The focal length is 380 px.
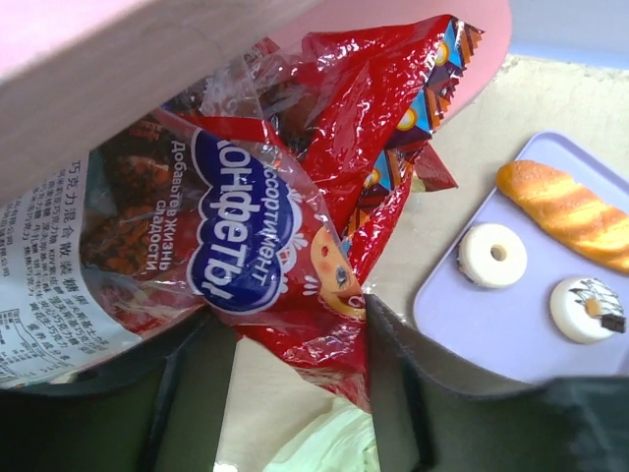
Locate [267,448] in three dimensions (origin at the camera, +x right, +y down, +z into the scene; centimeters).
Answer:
(-4.8, 19.1, 34.7)

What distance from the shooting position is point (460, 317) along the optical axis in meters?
0.395

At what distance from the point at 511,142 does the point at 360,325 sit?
1.433 ft

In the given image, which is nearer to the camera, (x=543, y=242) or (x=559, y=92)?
(x=543, y=242)

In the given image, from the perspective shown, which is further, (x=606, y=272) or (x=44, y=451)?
(x=606, y=272)

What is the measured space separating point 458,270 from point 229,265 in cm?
35.4

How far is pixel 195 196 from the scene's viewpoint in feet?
0.338

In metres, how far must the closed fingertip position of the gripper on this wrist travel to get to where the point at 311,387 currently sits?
0.246

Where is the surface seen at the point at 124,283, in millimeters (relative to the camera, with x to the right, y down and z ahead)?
(-51, 12, 100)

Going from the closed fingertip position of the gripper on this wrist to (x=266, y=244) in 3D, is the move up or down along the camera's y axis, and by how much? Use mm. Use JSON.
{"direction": "up", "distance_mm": 23}

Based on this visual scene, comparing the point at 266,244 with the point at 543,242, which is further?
the point at 543,242

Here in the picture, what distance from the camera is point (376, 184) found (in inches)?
5.40

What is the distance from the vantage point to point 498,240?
1.277ft

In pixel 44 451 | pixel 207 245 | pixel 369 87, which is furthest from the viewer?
pixel 369 87

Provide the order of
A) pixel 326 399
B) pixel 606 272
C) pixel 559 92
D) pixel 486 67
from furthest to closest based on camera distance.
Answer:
pixel 559 92, pixel 606 272, pixel 326 399, pixel 486 67

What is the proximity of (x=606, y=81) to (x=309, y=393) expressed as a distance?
1.811ft

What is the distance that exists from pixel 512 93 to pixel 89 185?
0.522 metres

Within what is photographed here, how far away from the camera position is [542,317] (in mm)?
403

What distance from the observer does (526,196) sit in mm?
409

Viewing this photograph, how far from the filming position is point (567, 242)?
1.358ft

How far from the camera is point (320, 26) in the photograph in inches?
9.69

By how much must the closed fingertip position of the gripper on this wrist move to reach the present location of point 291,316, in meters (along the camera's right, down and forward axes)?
(0.000, -0.002, -0.038)

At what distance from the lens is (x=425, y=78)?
0.135m

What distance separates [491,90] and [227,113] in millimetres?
469

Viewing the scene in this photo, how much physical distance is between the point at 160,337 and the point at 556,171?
1.441ft

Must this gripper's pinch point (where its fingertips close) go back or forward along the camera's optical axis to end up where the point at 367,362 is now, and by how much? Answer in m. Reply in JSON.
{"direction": "back", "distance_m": 0.029}

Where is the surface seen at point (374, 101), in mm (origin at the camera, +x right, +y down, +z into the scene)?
(19, -48, 134)
